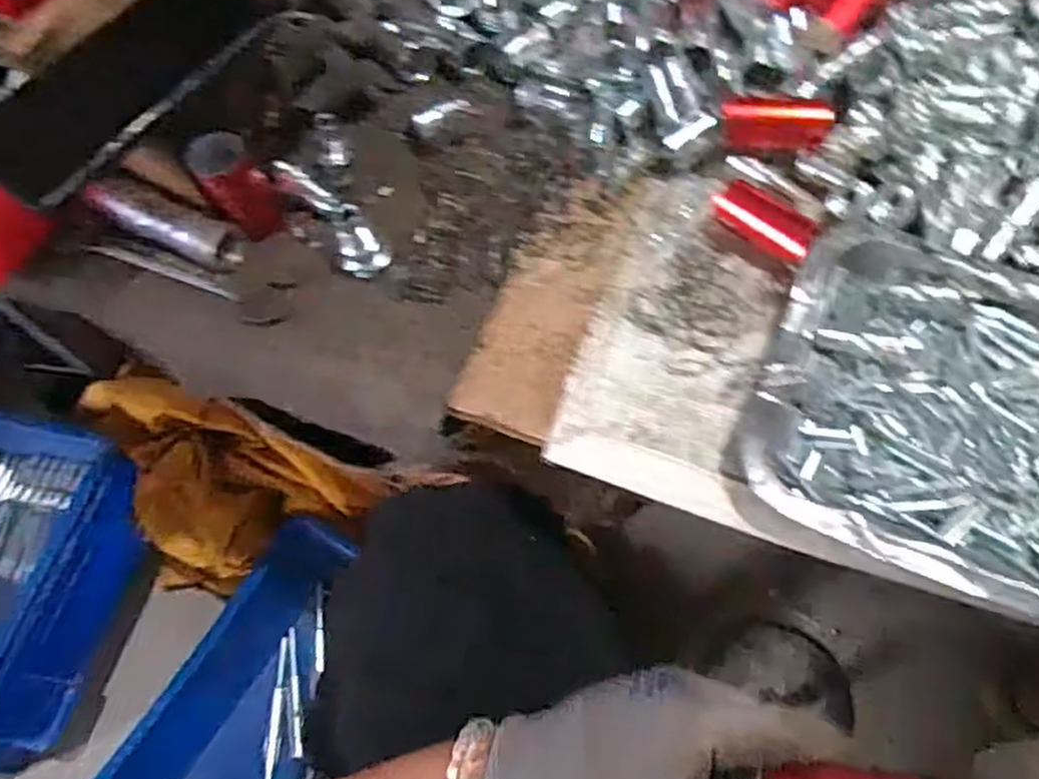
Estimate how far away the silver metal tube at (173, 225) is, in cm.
44.4
